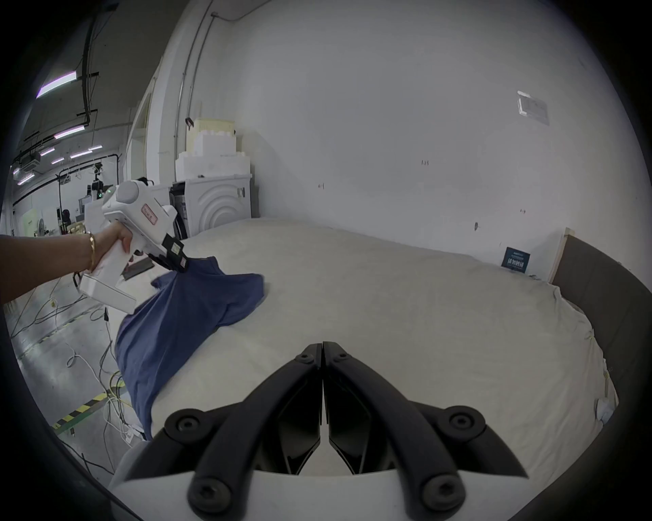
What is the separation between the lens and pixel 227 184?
1.191m

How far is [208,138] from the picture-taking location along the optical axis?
0.973 meters

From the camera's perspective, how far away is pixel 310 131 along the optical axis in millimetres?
1109

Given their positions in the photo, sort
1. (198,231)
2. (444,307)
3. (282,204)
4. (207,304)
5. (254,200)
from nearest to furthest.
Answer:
(207,304), (444,307), (198,231), (282,204), (254,200)

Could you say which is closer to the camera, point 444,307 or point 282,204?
point 444,307

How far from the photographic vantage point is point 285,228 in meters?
1.106

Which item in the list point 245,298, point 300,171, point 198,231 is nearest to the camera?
point 245,298

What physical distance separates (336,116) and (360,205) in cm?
59.6

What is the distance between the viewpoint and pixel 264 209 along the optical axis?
1.540 meters

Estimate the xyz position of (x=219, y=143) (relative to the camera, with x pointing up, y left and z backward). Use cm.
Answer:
(82.8, 75.2, -106.6)

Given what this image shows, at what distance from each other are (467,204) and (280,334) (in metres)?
1.047

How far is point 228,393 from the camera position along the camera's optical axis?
23.9 centimetres

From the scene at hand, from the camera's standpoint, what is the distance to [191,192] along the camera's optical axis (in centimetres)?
96.0

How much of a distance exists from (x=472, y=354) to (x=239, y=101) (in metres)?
2.286

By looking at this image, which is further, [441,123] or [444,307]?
[441,123]

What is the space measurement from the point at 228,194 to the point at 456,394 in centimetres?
153.2

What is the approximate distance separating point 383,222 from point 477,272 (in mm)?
596

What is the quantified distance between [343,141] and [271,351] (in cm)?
116.4

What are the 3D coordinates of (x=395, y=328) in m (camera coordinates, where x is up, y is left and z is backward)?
(-0.151, -0.156, -0.400)

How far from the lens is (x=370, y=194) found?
1076 mm

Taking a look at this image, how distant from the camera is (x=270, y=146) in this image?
1.305 meters

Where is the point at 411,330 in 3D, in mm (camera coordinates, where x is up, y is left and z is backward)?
(-156, -194, -392)

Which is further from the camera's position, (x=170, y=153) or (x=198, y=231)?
(x=170, y=153)
